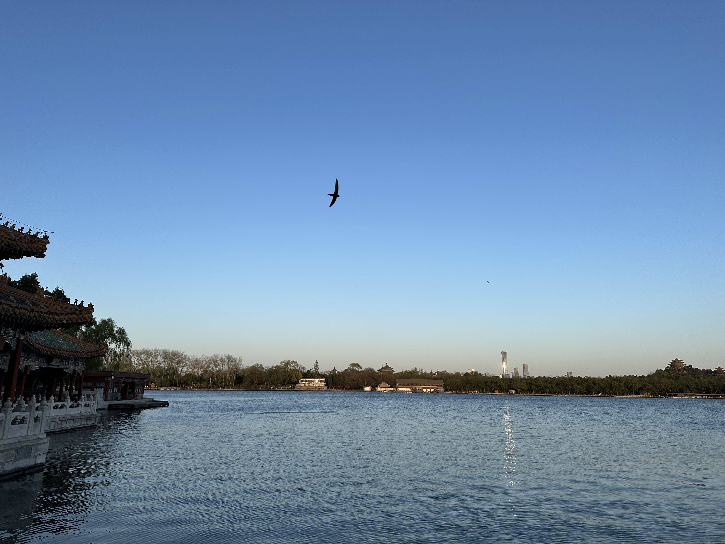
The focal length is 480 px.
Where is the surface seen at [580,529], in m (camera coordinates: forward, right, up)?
(14.66, 6.65, -7.85)

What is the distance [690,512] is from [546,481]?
6122 mm

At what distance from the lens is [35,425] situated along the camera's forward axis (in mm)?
19141

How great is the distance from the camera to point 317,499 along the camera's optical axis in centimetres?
1780

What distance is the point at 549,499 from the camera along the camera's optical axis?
60.2ft

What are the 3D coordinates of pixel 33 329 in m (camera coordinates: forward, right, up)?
(19.75, -13.50, -2.36)

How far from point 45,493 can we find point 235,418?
4385 cm

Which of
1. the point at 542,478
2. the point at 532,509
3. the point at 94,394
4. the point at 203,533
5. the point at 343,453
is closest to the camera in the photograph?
the point at 203,533

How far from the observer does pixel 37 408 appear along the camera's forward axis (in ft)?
93.7

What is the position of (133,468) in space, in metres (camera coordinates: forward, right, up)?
(22.45, -10.68, -9.17)

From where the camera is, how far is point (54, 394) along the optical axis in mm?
40531

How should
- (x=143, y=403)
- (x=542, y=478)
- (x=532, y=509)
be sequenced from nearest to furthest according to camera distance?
(x=532, y=509)
(x=542, y=478)
(x=143, y=403)

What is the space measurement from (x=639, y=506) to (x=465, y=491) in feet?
20.7

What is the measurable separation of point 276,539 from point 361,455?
55.1 ft

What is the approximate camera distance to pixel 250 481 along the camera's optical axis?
20.7 meters

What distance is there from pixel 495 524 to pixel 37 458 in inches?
686

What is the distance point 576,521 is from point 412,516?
5.30 meters

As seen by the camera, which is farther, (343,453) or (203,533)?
(343,453)

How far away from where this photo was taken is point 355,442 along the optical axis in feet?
117

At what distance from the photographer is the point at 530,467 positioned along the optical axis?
25625 mm

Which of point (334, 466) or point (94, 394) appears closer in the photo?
point (334, 466)

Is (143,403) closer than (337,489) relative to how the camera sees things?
No

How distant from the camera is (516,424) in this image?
56625 mm
